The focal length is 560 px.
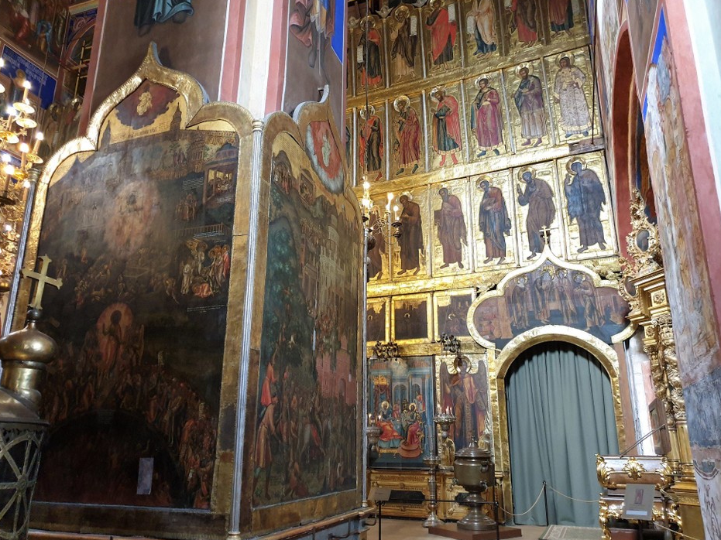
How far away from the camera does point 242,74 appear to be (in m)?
5.26

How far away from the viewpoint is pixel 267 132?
4.74m

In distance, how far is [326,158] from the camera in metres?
5.91

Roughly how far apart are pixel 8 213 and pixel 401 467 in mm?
8151

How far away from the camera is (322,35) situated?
21.3ft

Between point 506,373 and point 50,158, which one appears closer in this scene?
point 50,158

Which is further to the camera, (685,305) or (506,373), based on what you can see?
(506,373)

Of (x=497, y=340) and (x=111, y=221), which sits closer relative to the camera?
(x=111, y=221)

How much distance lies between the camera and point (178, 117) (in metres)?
5.05

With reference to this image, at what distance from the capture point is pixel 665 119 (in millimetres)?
4266

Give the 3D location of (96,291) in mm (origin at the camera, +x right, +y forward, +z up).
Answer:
(-2252, 4794, -182)

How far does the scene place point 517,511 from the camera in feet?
34.4

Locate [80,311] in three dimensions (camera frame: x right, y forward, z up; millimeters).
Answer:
(-2392, 4797, -354)

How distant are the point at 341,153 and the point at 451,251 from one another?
5.97 metres

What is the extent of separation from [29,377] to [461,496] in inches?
333

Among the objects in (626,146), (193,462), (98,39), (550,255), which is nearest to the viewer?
(193,462)

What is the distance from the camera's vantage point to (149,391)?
4.34 meters

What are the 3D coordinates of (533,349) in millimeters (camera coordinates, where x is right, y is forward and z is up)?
(3428, 11111, -1569)

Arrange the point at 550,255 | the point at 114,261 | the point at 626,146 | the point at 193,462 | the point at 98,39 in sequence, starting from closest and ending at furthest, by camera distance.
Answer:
the point at 193,462, the point at 114,261, the point at 98,39, the point at 626,146, the point at 550,255

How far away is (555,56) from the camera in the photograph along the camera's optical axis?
12.2 m

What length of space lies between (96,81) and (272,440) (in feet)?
13.5

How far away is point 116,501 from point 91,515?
0.24 m

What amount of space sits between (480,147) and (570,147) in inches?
74.6
